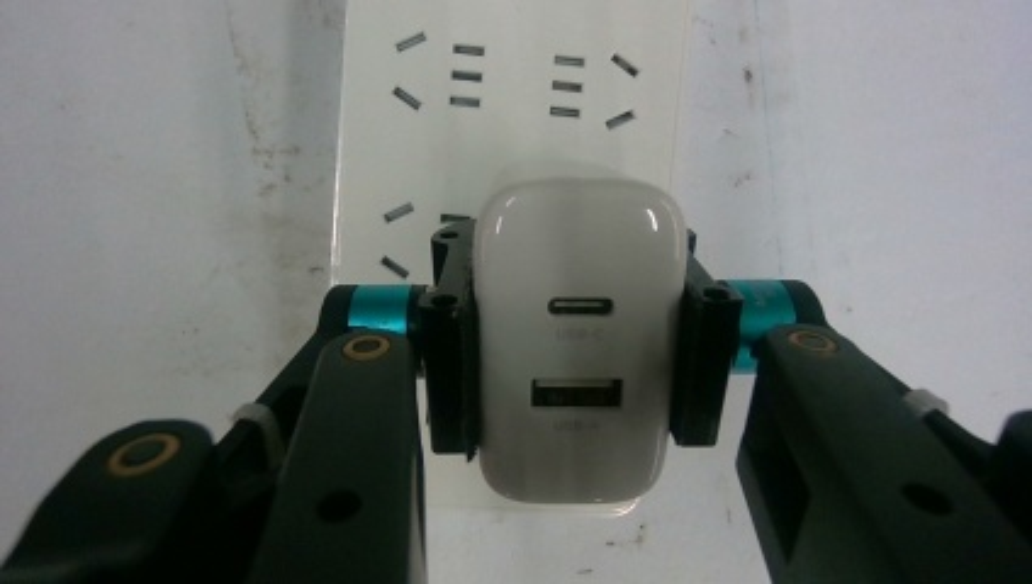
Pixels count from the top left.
How long is the white charger at pixel (582,237) in actual size? -> 5.8 centimeters
Is the width of the white charger at pixel (582,237) above 1 centimeter? -> yes
